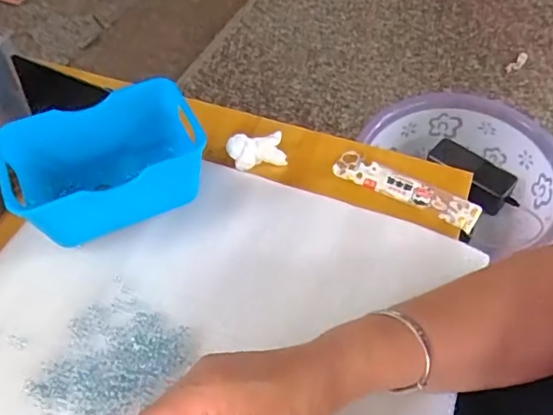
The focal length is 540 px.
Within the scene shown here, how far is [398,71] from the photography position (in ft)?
4.263

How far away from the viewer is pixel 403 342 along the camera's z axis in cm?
33.7

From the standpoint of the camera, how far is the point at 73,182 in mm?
488

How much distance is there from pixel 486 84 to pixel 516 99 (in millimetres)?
77

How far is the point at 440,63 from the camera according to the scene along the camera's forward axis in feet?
4.234

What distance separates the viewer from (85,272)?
43.4 cm

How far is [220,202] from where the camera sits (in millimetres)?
466

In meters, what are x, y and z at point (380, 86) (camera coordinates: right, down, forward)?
(0.245, -0.286, 1.261)

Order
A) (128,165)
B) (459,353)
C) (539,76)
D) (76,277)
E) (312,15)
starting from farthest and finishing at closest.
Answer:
(312,15)
(539,76)
(128,165)
(76,277)
(459,353)

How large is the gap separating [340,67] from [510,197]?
65.5 centimetres

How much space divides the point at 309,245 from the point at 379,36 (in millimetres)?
1038

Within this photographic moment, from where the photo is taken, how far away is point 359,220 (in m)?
0.449

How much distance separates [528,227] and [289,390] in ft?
1.885

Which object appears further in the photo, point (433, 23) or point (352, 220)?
point (433, 23)

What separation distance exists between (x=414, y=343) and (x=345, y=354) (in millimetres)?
48

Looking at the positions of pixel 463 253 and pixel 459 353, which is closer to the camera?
pixel 459 353

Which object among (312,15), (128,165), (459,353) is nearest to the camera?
(459,353)

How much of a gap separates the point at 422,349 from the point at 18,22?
149.0cm

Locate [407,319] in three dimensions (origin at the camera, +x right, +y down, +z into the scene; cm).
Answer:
(8.5, 7.3, 34.7)

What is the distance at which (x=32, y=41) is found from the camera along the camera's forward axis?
1420mm

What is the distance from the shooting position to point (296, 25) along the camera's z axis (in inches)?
55.10

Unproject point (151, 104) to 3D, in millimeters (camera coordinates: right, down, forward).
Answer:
(-109, -90, 476)

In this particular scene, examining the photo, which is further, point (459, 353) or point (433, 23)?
point (433, 23)
